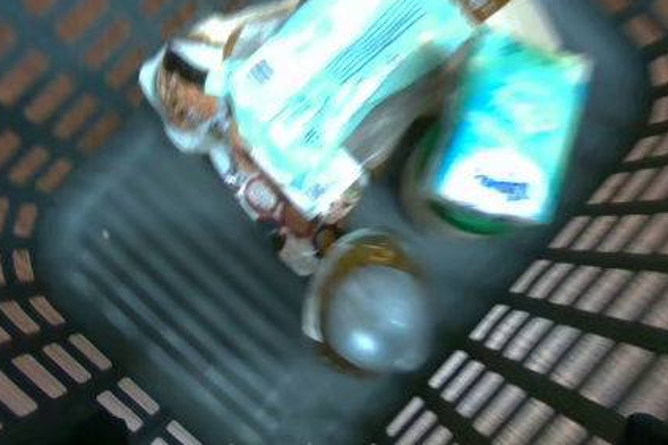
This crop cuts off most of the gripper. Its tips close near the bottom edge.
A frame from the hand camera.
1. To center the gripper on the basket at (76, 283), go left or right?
left
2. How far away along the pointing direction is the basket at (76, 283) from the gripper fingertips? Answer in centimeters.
18.9
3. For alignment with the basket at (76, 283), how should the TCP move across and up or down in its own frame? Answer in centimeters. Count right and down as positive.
[-16.8, 7.4]
